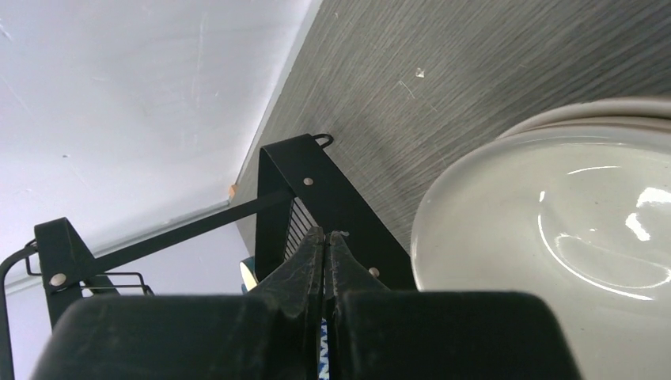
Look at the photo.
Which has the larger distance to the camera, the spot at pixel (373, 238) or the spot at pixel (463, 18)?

the spot at pixel (373, 238)

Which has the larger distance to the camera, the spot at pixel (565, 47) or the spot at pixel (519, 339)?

the spot at pixel (565, 47)

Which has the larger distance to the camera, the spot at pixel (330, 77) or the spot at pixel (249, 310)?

the spot at pixel (330, 77)

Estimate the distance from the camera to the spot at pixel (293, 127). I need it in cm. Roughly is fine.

roughly 40 centimetres

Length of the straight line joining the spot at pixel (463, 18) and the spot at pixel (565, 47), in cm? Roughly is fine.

roughly 6 centimetres

